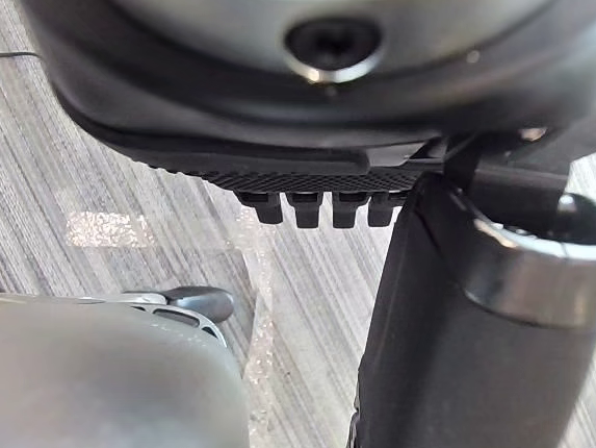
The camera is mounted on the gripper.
Which object, the surface at [34, 73] or the surface at [518, 28], has more distance to the camera?
Answer: the surface at [34, 73]
Looking at this photo, is the surface at [123, 83] farther from the camera than the surface at [5, 246]?
Answer: no
Can you tell how far the surface at [544, 48] is from the camera in cm? Round it.
Answer: 4 cm
